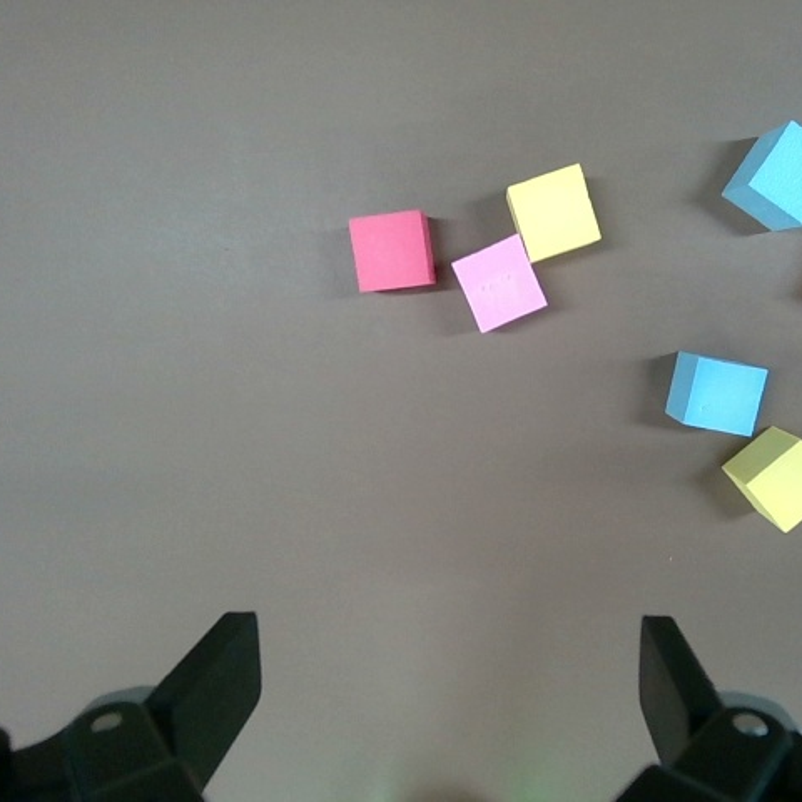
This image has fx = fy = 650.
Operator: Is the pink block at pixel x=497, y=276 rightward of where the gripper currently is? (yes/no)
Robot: Yes.
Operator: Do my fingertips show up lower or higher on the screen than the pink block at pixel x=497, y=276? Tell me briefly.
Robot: The fingertips are lower in the image.
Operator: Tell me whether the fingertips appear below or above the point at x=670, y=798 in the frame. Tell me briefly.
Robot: In the frame, the fingertips are above the point at x=670, y=798.
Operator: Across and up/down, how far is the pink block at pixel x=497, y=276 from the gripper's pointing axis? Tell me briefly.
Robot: You'd move 0.016 m right and 0.137 m up.
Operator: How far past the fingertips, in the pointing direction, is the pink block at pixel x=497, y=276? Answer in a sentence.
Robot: Along the tool axis, the pink block at pixel x=497, y=276 sits beyond the tool tip by 0.382 m.
